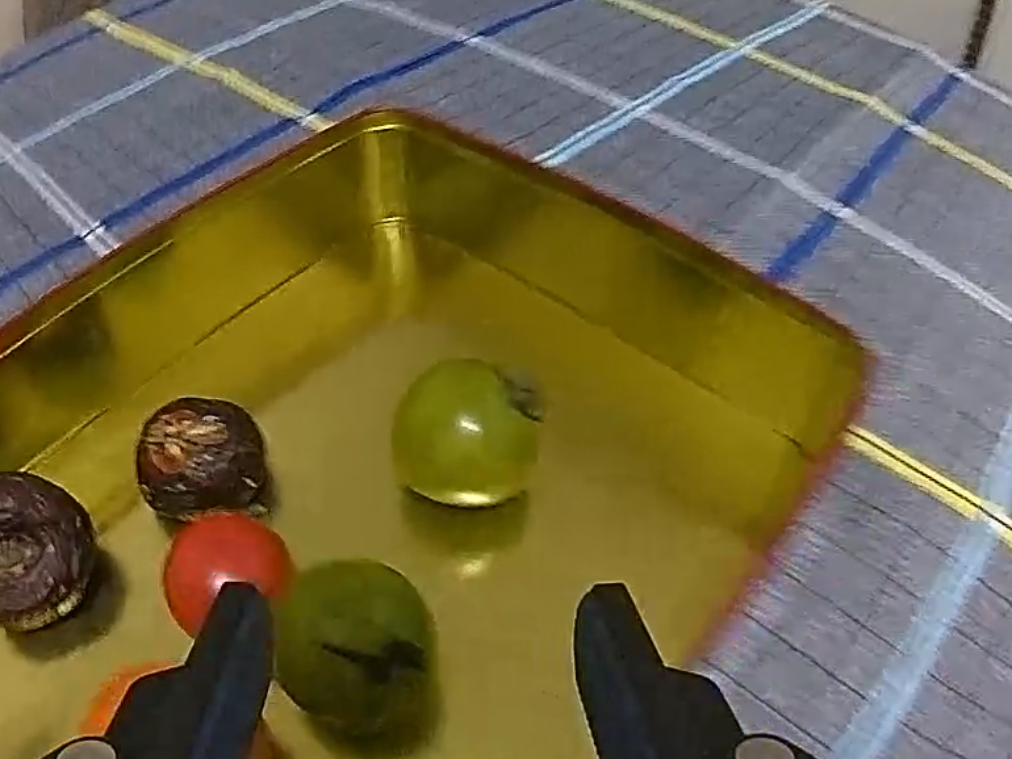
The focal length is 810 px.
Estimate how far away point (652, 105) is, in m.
0.341
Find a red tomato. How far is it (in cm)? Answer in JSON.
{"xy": [217, 550], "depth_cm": 17.1}
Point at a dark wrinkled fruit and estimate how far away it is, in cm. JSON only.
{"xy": [20, 539], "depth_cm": 17.7}
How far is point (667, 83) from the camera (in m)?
0.356
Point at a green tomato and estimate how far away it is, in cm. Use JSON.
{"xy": [465, 432], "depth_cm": 18.8}
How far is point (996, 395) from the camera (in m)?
0.222
